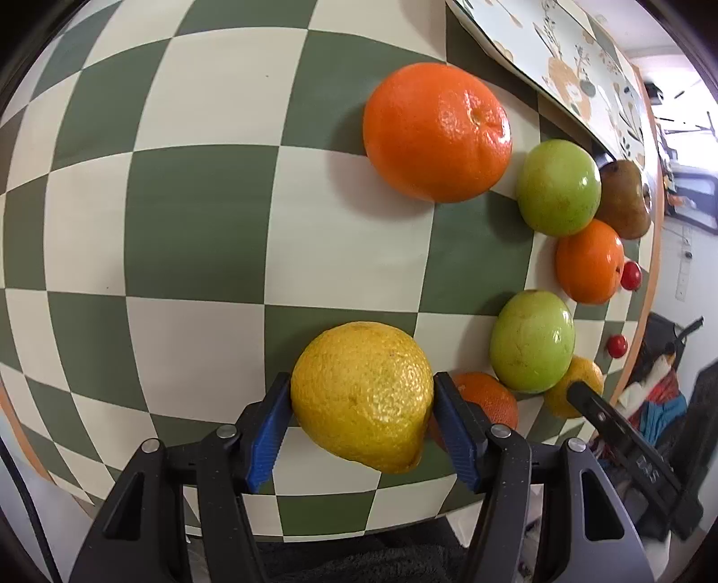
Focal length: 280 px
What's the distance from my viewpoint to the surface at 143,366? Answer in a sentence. Relative to the camera, the surface at 143,366 sits at a depth of 12.5 cm.
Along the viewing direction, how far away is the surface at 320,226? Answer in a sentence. The surface at 320,226 has a depth from the camera of 13.2 cm.
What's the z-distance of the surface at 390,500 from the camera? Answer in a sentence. The camera is separated from the surface at 390,500 by 20.6 cm.
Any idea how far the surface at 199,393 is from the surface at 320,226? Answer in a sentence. A straight line from the surface at 199,393 to the surface at 320,226 would be 12.0 cm long.
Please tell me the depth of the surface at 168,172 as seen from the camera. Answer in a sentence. Relative to the camera, the surface at 168,172 sits at a depth of 10.4 cm.
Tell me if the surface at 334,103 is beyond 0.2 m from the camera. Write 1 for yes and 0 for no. 0
